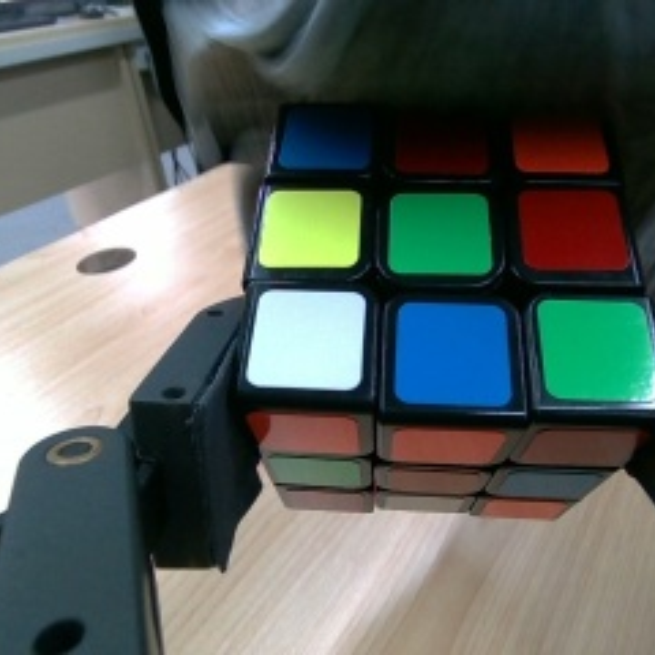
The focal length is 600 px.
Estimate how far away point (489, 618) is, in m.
0.219
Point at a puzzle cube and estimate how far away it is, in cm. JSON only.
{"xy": [451, 257], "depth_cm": 9.0}
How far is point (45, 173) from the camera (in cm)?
162.3
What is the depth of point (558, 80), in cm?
9.9
